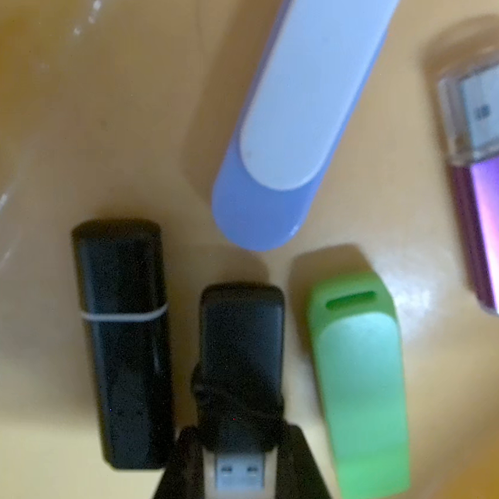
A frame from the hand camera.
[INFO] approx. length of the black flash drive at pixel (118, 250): 2 inches
